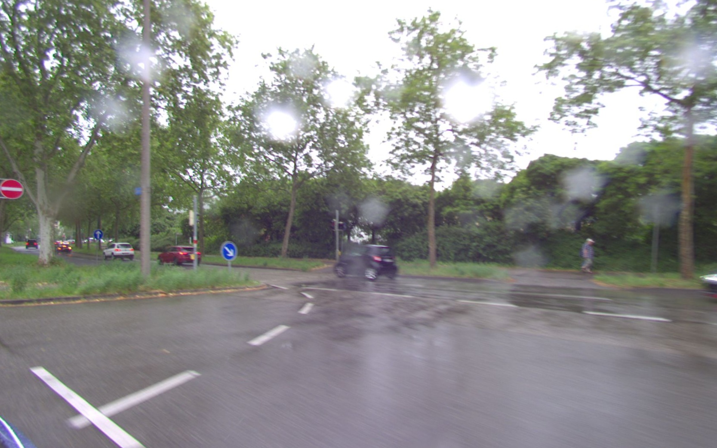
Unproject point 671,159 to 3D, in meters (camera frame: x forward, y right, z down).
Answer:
(17.46, 12.70, -2.54)

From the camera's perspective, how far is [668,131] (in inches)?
656

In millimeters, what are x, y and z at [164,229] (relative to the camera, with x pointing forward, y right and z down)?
(77360, -34904, 961)

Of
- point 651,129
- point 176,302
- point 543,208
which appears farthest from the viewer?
point 543,208

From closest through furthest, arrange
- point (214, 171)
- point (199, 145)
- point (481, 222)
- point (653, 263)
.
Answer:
1. point (653, 263)
2. point (481, 222)
3. point (199, 145)
4. point (214, 171)

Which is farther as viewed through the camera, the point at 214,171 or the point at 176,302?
the point at 214,171

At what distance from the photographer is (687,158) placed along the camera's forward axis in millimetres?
14599

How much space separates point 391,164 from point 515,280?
959 cm

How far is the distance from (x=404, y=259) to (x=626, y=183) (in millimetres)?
11467

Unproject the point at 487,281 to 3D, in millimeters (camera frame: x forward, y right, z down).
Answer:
(17759, 5375, 2327)

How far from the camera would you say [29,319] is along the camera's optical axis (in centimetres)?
793

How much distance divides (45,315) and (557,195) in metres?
26.4

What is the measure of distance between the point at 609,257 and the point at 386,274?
1194 centimetres

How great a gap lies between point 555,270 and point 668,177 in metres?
6.39

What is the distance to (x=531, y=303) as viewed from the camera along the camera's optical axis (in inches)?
927

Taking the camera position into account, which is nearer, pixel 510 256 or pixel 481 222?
pixel 510 256

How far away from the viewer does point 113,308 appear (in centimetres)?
1153

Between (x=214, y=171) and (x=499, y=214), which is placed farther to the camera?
(x=214, y=171)

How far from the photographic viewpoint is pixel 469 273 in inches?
763

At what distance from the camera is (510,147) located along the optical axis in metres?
17.8

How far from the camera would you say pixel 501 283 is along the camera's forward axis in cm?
1723

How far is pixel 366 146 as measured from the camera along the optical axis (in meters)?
27.9

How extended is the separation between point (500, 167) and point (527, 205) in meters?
4.41
